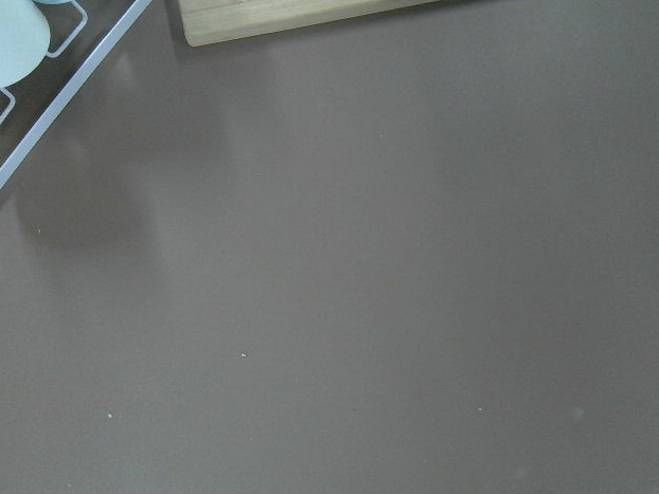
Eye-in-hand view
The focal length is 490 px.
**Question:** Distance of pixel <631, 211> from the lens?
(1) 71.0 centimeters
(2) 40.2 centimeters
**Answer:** 2

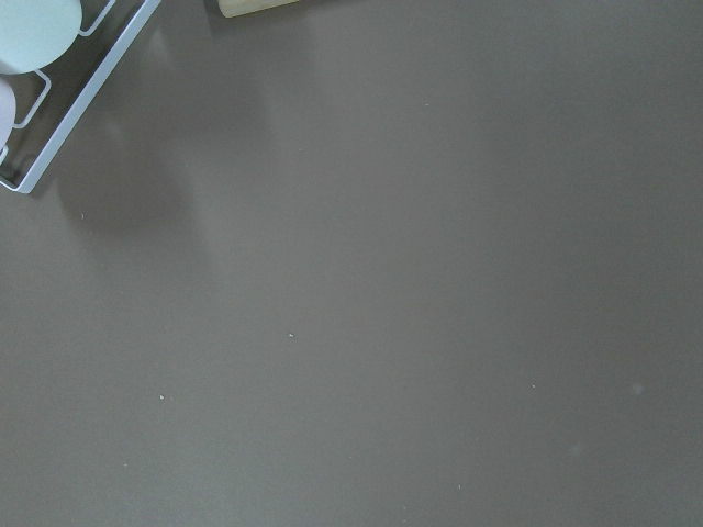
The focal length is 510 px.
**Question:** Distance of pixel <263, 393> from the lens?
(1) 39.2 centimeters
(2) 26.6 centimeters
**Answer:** 1

